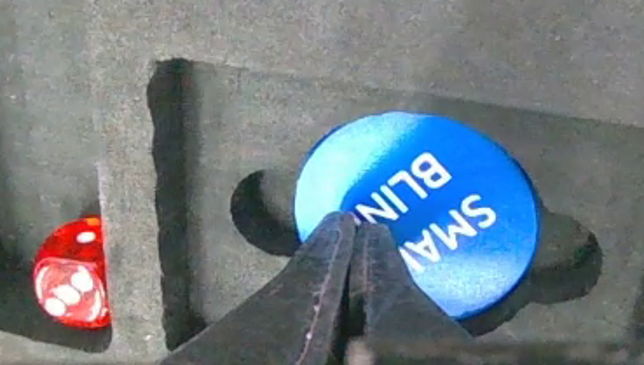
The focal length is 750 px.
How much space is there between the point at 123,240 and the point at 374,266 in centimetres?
5.6

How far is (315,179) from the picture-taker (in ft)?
0.48

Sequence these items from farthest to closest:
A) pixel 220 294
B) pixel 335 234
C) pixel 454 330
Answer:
pixel 220 294
pixel 335 234
pixel 454 330

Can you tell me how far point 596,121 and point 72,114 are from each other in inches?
4.17

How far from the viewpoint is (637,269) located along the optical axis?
0.13 metres

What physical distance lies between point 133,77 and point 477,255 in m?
0.07

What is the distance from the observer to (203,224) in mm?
153

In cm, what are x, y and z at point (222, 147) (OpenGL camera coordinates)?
(-1.8, 0.7, -14.5)

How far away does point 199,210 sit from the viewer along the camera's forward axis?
151 mm

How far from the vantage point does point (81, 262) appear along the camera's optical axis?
0.16 meters

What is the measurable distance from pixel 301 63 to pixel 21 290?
97 millimetres

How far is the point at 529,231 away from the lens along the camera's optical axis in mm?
138

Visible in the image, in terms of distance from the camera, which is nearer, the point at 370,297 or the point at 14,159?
the point at 370,297

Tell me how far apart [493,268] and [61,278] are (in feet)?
0.29

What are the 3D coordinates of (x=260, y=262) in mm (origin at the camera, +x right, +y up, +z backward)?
(-12, -16, -155)

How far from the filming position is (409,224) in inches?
5.66

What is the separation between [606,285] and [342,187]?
53mm

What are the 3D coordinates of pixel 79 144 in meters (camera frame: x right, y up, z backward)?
(-0.051, 0.008, -0.165)

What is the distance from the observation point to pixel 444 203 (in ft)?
0.46

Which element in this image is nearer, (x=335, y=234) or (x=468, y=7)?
(x=468, y=7)

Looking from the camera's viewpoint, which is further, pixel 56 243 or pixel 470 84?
pixel 56 243

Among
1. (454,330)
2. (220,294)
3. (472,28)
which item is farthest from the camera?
(220,294)

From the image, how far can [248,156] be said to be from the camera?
0.14m
